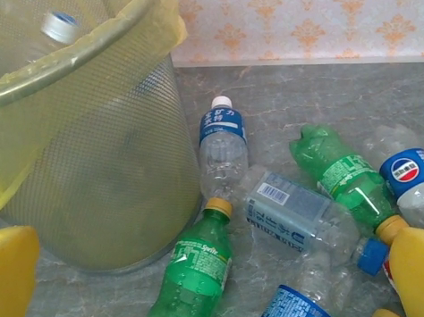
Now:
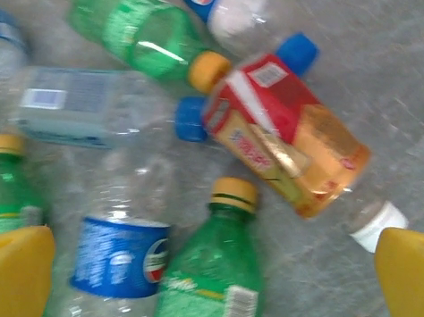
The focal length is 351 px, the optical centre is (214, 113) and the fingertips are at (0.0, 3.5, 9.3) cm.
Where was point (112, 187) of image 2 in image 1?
[314, 276]
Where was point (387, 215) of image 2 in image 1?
out of view
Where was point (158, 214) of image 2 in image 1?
[337, 313]
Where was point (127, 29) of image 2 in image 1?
[347, 176]
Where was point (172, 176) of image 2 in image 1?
[349, 290]
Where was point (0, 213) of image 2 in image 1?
[219, 254]
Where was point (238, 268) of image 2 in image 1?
out of view
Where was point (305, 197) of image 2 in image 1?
out of view
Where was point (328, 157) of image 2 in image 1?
out of view
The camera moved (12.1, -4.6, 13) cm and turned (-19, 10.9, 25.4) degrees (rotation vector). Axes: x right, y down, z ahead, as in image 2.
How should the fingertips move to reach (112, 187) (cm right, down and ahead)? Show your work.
Match in image 1: (314, 276)
Lens distortion: small
Corrected for the turn = (314, 276) rotated by (19, -10.9, -25.4) degrees = (271, 112)
Parallax in x = 271 - 112 = 159 px
Pixels from centre = 271 - 214 = 57 px
Depth = (focal length * move right - pixels from centre * move ahead) / parallax = (351 * 12.1 - 57 * 13) / 159 = (4247.1 - 741) / 159 = 3506.1 / 159 = 22.1 cm
Right of the camera = (x - centre x) * depth / focal length = (112 - 214) * 22.1 / 351 = -6.4 cm
Down from the camera = (y - centre y) * depth / focal length = (187 - 113) * 22.1 / 351 = 4.7 cm
Offset = (right, down, depth) - fingertips = (-6.4, 4.7, 22.1) - (0.0, 3.5, 9.3) = (-6.4, 1.2, 12.8) cm
Between the fingers? no
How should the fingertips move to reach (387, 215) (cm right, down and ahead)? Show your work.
Match in image 1: out of view, so can't triangulate
Estimated depth ~ 19.9 cm
Right of the camera = (x - centre x) * depth / focal length = (387 - 214) * 19.9 / 351 = 9.8 cm
Down from the camera = (y - centre y) * depth / focal length = (215 - 113) * 19.9 / 351 = 5.8 cm
Offset = (right, down, depth) - fingertips = (9.8, 5.8, 19.9) - (0.0, 3.5, 9.3) = (9.8, 2.3, 10.6) cm
Between the fingers? no
